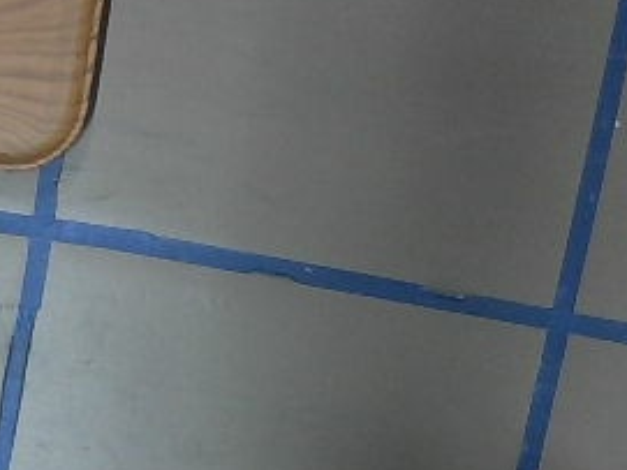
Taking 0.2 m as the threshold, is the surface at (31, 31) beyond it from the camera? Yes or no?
yes

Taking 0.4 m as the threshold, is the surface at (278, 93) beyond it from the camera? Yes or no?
yes

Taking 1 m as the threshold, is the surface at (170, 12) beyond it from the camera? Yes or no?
no

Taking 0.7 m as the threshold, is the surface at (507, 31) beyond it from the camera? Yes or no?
no

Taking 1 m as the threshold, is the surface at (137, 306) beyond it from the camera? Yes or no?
no

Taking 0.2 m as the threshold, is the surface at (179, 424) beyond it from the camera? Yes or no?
yes

